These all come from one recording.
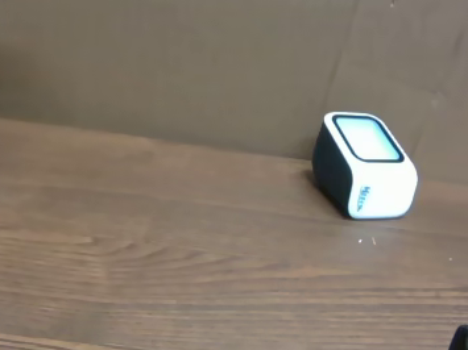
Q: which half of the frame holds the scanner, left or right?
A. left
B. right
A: B.
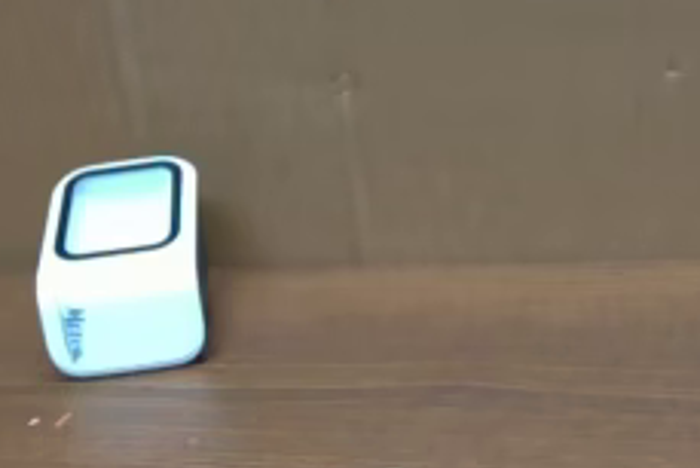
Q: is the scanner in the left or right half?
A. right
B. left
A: B.
